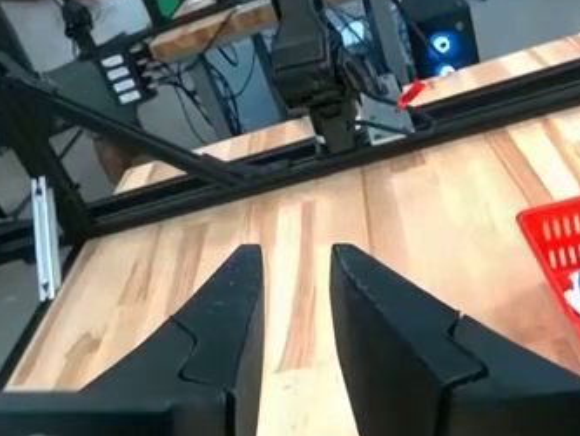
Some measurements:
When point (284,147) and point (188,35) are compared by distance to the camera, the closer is point (284,147).
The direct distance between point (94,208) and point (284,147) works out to 277 millimetres.
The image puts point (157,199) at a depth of 750 millimetres.
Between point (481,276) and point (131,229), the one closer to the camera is point (481,276).
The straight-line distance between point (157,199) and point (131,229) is 52 millimetres.
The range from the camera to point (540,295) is 437 millimetres.
